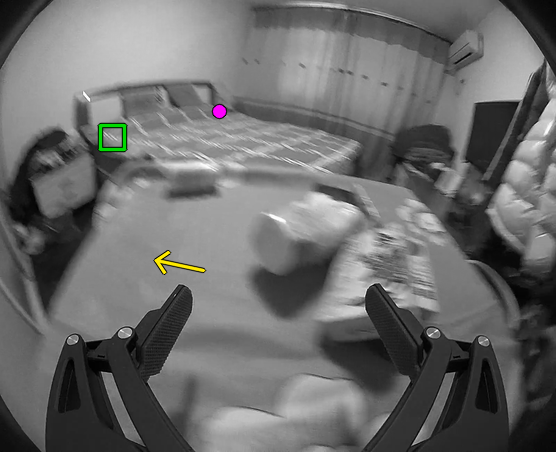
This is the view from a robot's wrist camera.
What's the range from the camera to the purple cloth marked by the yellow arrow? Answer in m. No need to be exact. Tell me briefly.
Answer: 0.2 m.
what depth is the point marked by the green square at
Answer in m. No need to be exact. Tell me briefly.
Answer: Close to 1.2 m.
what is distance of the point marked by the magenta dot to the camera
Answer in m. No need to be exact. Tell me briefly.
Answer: 2.3 m or so.
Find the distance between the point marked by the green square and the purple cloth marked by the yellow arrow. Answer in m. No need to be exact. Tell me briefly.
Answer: Just about 1.7 m.
